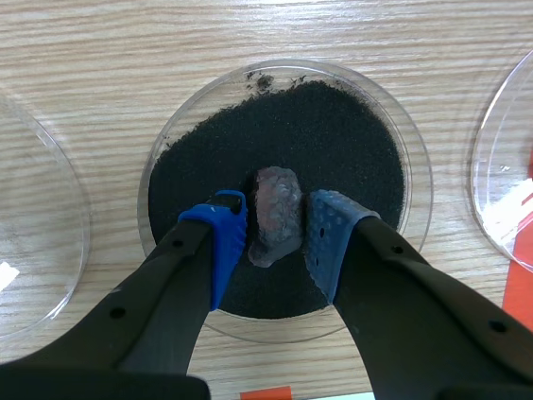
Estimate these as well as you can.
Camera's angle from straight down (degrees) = 18 degrees
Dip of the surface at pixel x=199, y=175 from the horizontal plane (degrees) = 3 degrees
